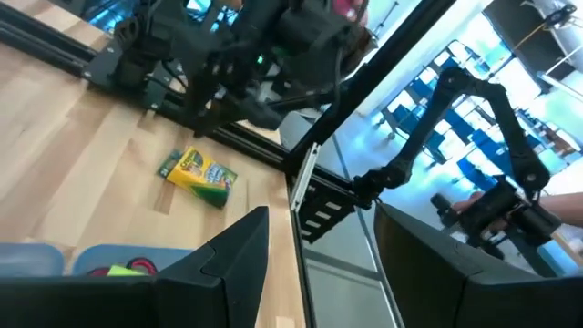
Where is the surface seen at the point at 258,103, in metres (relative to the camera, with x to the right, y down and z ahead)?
(-0.041, -0.072, 0.337)

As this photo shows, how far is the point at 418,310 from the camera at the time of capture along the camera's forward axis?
76 mm

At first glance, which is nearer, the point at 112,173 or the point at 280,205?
the point at 112,173

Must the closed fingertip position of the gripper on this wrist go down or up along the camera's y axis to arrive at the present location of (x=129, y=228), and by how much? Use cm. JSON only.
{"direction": "down", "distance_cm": 6.0}

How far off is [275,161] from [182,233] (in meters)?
0.306

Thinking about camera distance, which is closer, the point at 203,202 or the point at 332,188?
the point at 203,202

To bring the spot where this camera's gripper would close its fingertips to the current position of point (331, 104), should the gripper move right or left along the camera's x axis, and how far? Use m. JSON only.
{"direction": "right", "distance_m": 0.065}

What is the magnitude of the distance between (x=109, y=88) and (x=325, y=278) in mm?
1723

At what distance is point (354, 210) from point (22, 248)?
2.253 ft

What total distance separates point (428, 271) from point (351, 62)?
5.884 ft

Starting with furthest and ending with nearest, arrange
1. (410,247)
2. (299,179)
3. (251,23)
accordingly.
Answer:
(299,179) → (251,23) → (410,247)

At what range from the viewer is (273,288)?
45.9cm

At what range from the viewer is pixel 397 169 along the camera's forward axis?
728 mm

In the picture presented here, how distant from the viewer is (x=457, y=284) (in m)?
0.060

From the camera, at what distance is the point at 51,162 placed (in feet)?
1.218

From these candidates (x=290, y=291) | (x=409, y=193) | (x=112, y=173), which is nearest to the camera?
(x=112, y=173)

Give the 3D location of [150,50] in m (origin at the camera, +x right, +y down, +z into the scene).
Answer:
(-0.230, -0.186, 0.468)

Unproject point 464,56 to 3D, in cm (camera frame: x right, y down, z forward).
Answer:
(250.6, -162.5, 431.9)

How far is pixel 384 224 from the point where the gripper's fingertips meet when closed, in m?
0.024

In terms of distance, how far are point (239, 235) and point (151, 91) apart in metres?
0.551

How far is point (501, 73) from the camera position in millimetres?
4469

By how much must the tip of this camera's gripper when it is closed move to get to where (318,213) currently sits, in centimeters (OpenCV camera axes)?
(5.4, 10.7, 68.6)

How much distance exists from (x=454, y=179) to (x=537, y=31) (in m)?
2.426

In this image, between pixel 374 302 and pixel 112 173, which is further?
pixel 374 302

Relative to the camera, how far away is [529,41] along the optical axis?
4293 mm

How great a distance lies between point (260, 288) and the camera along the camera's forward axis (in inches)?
3.54

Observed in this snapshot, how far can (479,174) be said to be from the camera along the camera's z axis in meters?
4.366
